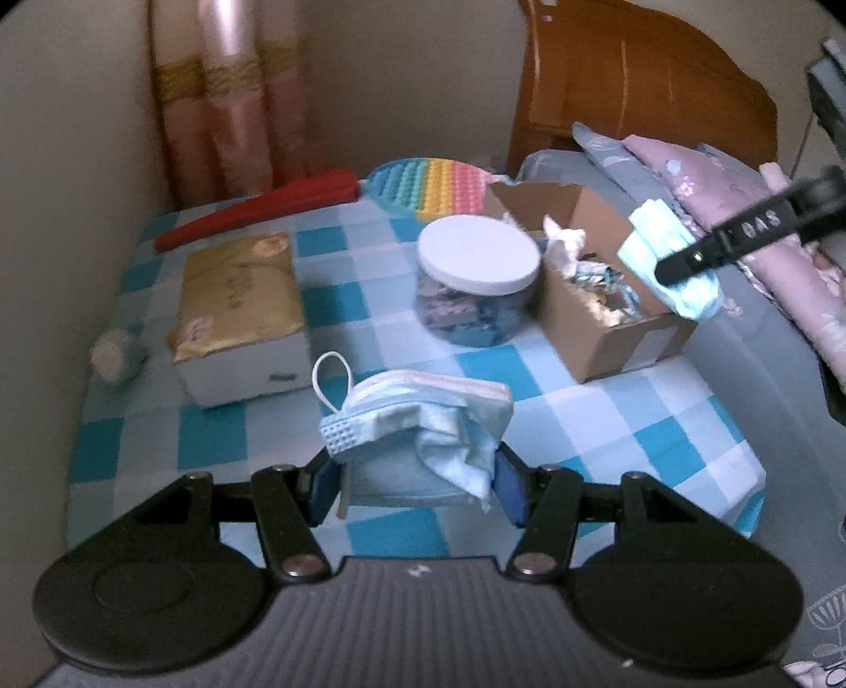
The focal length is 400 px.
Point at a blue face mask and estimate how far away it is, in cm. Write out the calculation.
Pixel: (412, 438)
Endpoints: (320, 431), (493, 463)
Span in pixels = √((493 − 320)² + (463 − 431)²) = 176 px
True span ≈ 5.9 cm
Depth = focal length × true span / span in pixels = 400 × 5.9 / 176 = 13.4 cm
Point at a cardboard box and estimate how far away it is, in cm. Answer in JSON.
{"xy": [242, 337], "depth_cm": 23.2}
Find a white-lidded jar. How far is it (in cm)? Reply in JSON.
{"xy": [480, 266], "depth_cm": 28.1}
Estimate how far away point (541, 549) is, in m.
0.06
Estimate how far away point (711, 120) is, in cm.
105.5
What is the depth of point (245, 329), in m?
0.24
